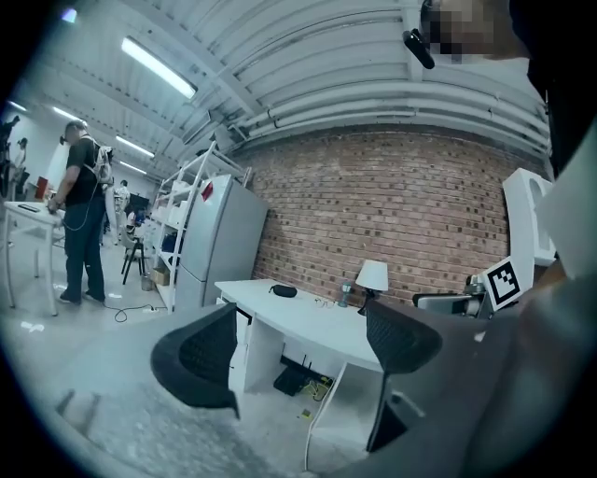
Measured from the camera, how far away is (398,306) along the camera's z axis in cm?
6.1

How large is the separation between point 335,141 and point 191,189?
5.251 feet

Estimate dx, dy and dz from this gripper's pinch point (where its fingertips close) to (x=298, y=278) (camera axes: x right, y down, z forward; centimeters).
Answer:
(-2.5, 34.3, 111.2)

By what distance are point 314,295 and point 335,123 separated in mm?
1875

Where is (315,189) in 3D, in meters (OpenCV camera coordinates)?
(0.146, -0.446, 1.341)

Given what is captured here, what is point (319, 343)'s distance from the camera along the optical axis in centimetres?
46.9

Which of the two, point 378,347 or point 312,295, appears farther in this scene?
point 312,295

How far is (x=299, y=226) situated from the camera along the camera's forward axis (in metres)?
1.330

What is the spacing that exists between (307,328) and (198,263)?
3.119ft

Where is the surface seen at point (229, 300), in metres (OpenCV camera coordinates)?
(-0.428, 0.392, 0.739)

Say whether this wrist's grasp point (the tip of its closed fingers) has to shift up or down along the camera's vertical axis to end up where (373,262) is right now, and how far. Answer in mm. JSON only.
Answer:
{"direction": "down", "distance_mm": 130}

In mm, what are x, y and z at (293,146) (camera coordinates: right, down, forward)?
(-96, -1126, 1621)

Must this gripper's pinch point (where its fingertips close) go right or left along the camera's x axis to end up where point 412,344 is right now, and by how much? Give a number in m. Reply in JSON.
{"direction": "right", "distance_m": 0.037}

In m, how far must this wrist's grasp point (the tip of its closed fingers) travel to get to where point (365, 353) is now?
0.561

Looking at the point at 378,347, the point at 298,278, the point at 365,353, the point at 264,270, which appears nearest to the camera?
the point at 378,347

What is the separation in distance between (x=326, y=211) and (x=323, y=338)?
0.989m

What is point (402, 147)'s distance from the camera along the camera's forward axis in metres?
1.027

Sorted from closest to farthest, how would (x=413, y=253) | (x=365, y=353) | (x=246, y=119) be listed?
1. (x=365, y=353)
2. (x=413, y=253)
3. (x=246, y=119)

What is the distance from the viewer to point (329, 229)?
1195 mm

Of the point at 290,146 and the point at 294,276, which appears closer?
the point at 294,276

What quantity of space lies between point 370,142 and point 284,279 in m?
1.597

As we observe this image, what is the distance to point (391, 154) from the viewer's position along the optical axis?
106.8 centimetres

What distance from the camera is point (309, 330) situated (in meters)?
0.550

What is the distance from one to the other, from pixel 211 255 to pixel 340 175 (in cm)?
131.8

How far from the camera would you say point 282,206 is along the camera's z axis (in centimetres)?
147.4

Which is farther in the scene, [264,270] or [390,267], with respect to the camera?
[264,270]

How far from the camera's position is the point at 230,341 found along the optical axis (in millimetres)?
68
